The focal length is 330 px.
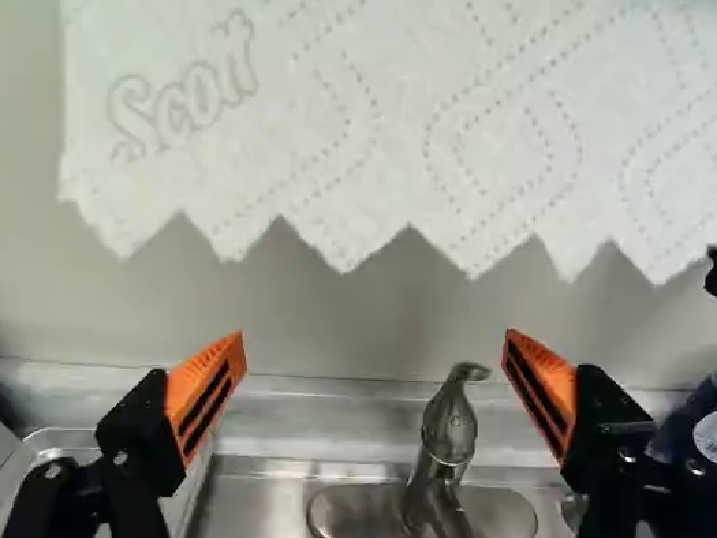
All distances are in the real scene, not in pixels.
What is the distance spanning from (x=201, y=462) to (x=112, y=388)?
13.6 cm

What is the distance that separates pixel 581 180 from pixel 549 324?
347 mm

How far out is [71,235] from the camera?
0.30 meters

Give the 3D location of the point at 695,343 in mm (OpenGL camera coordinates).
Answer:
(399, -88, -366)

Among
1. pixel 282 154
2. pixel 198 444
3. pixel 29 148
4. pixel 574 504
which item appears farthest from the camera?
pixel 574 504

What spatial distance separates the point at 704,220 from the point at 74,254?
1.395ft

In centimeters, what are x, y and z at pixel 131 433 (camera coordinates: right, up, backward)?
(-7.3, -5.3, -10.8)

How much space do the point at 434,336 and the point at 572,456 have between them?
252 millimetres

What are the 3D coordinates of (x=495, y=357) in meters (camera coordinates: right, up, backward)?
(0.163, -0.105, -0.385)

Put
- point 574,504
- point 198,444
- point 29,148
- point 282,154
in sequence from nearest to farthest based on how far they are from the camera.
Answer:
point 282,154 → point 198,444 → point 29,148 → point 574,504

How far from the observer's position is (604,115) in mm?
57

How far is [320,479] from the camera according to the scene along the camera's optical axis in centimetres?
40.3

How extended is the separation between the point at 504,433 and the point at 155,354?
0.45 meters

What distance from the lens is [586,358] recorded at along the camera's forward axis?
0.38 metres

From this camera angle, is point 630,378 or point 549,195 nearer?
point 549,195

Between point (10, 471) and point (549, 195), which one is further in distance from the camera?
point (10, 471)

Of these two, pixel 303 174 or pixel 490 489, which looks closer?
pixel 303 174

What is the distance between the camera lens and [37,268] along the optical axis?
329 mm

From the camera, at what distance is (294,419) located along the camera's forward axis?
16.43 inches

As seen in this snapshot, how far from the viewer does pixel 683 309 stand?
1.105ft

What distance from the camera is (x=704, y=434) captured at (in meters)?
0.35

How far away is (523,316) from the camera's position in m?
0.35

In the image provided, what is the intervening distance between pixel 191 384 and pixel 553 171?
0.14 metres
